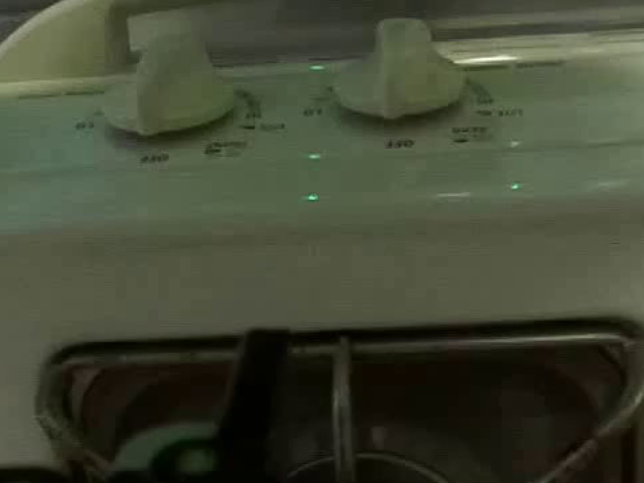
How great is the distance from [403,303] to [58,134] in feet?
0.515

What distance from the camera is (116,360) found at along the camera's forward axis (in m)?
0.358

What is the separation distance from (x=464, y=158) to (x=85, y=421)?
17.0 cm

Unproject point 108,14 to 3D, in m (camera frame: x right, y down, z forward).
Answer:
(-0.102, -0.109, 0.483)

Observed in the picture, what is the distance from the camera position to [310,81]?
1.392 feet

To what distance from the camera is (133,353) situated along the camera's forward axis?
0.360 meters

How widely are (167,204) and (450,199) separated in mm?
98

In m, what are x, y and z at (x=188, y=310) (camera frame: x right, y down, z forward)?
(-0.047, 0.025, 0.353)

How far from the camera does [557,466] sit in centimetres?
37.1

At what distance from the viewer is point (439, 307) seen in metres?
0.346

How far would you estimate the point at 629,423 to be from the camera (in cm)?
35.0

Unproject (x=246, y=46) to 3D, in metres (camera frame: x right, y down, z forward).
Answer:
(-0.036, -0.095, 0.485)

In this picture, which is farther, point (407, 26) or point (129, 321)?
point (407, 26)

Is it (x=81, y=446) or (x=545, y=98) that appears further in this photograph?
(x=545, y=98)

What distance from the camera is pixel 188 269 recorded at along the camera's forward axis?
34.6 cm

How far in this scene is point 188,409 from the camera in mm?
371

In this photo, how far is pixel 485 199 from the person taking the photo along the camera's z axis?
0.330 m

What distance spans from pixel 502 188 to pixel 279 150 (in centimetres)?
8.7

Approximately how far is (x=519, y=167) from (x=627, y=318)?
0.214 ft
